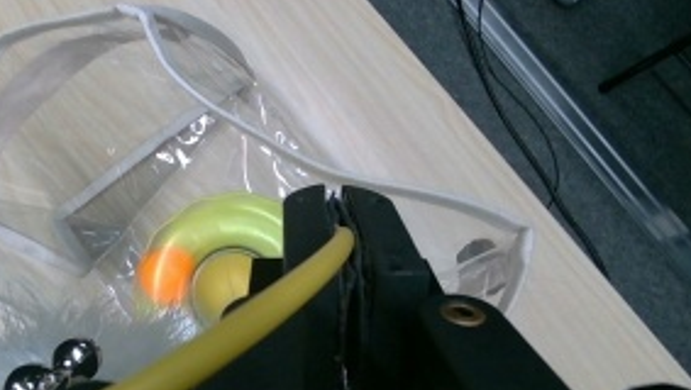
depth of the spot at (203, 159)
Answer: 430 millimeters
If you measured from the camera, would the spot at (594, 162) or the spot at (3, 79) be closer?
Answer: The spot at (3, 79)
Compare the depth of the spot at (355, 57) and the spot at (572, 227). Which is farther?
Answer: The spot at (572, 227)
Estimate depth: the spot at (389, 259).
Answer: 83 millimeters
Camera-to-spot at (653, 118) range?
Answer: 1340 millimeters
